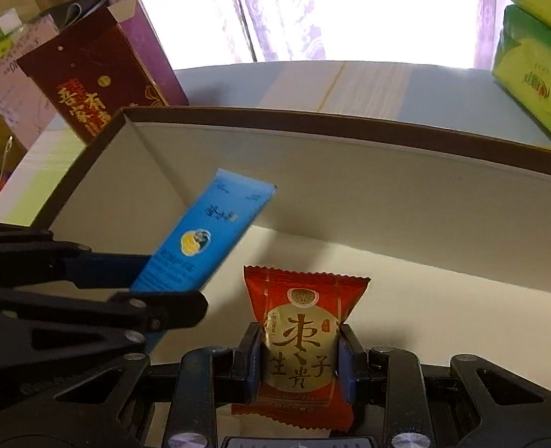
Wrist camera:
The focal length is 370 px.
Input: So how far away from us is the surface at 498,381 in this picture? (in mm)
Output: about 71 millimeters
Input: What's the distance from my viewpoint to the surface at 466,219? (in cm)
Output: about 17.9 centimeters
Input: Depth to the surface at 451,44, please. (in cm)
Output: about 104.8 centimeters
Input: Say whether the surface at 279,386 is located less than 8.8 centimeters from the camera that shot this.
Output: no
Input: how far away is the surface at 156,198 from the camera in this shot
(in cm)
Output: about 27.9 centimeters
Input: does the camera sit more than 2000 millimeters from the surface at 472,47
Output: no
